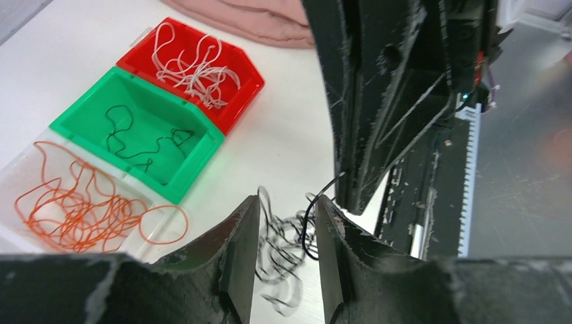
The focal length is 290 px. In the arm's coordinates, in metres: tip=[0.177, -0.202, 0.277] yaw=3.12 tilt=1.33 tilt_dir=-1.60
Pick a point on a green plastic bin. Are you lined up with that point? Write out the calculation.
Green plastic bin: pixel (191, 172)
Going straight down, the gripper lands at: (279, 263)
Offset right in the picture ≈ -0.121 m
Offset up in the picture ≈ 0.113 m
Picture right, in the arm's axes = (cos(yaw), sin(yaw)) = (cos(3.12), sin(3.12)) = (-1.000, 0.022)
Picture up, in the arm's axes = (-sin(yaw), cos(yaw)) = (-0.022, -1.000)
Move = offset right * picture right + offset up * picture up = -0.121 * (-1.000, 0.022) + 0.113 * (-0.022, -1.000) = (0.119, -0.116) m
New position = tip + move = (0.177, -0.202) + (0.119, -0.116) = (0.296, -0.318) m
Length of the move = sqrt(0.119^2 + (-0.116)^2) = 0.166 m
Lined up (within 0.02 m)? 0.166 >= 0.02, so no
